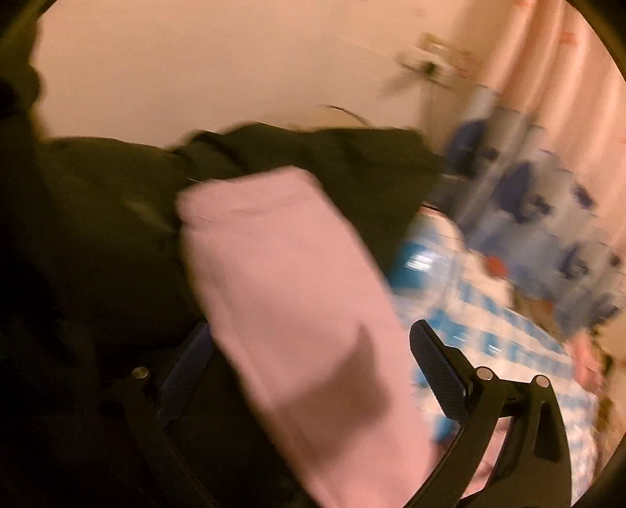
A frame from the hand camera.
Nearer to camera: pixel (x=241, y=167), or pixel (x=473, y=324)?
Answer: pixel (x=241, y=167)
How much distance separates the camera from pixel (x=500, y=287)?
Answer: 62.0 centimeters
Of pixel (x=466, y=111) and pixel (x=425, y=155), which one is farther from the camera?
Answer: pixel (x=466, y=111)
Determine whether pixel (x=391, y=56) is positioned at a distance of less than 90 centimeters from the camera. True or false?
Answer: true
If I'm looking through this camera, how far away is pixel (x=495, y=188)?
Answer: 48.7 centimeters
